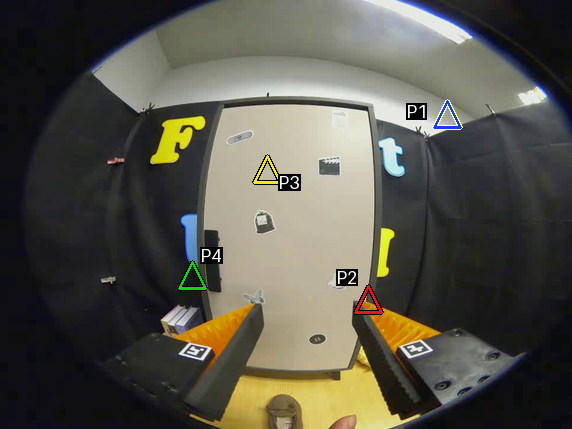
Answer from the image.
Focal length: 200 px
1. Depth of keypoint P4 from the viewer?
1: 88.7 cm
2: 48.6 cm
1: 88.7 cm
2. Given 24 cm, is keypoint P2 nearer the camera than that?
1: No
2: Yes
1: No
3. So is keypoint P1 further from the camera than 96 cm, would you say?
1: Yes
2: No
1: Yes
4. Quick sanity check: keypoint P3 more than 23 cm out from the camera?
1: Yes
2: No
1: Yes
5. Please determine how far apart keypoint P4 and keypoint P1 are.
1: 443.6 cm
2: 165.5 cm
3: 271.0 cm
3: 271.0 cm
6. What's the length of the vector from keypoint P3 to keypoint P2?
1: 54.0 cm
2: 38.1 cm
2: 38.1 cm
